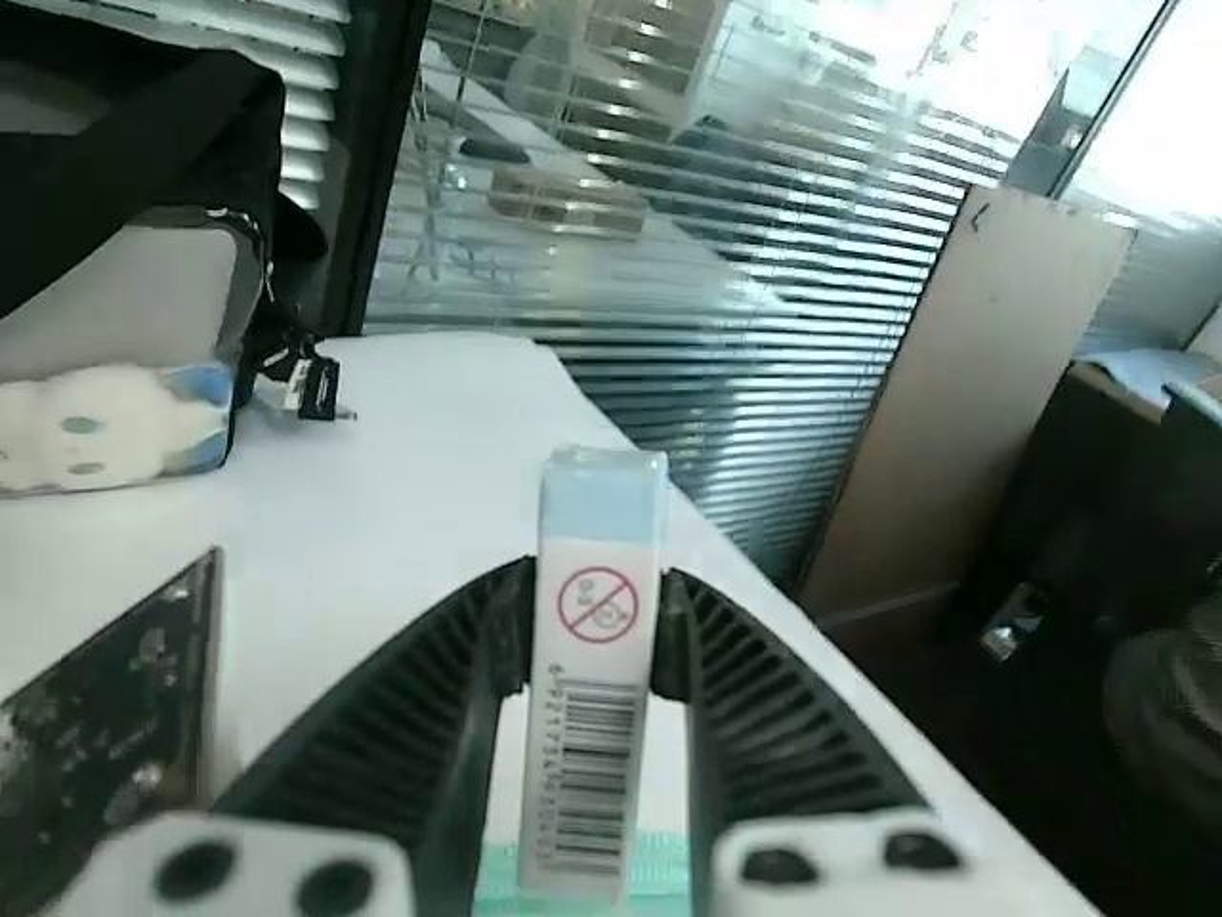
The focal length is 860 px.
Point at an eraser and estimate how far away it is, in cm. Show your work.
Position in the image: (602, 505)
Edge pixels: (531, 667), (649, 679)
Apparent size = sqrt((649 - 531)**2 + (679 - 667)**2) = 119 px
Physical size ~ 1.8 cm
Distance = focal length * physical size / apparent size = 860 * 1.8 / 119 = 13.0 cm
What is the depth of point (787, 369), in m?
1.099
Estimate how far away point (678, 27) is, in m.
0.748
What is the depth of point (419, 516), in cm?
55.3
